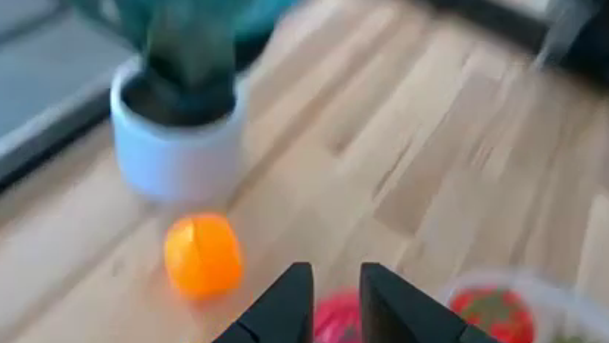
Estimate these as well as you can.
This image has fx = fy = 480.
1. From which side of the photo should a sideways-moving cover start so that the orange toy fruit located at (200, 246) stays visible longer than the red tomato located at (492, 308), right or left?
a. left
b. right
b. right
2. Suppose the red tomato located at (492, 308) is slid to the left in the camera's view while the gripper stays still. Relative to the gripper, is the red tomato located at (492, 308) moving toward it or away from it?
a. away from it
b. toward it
b. toward it
